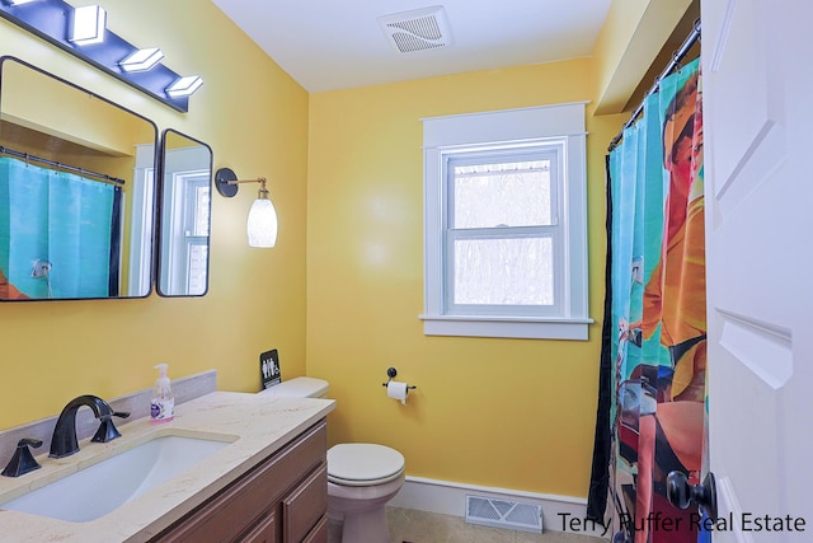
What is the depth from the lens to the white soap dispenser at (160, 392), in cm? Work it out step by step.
Opposite edges: (162, 363), (162, 421)
Real size across the view ≈ 18.9 cm
Size in the image = 421 - 363 = 58 px
Focal length ≈ 390 px
Distance from the camera = focal length * real size / size in the image = 390 * 18.9 / 58 = 127.1 cm
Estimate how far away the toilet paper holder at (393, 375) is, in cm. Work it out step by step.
Opposite edges: (387, 377), (416, 386)
Real size across the view ≈ 18.0 cm
Size in the image = sqrt((416 - 387)^2 + (386 - 377)^2) = 30 px
Distance from the camera = focal length * real size / size in the image = 390 * 18.0 / 30 = 234.0 cm
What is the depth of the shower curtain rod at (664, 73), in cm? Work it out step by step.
Opposite edges: (700, 24), (611, 151)
Real size across the view ≈ 46.2 cm
Size in the image = sqrt((700 - 611)^2 + (151 - 24)^2) = 155 px
Distance from the camera = focal length * real size / size in the image = 390 * 46.2 / 155 = 116.2 cm
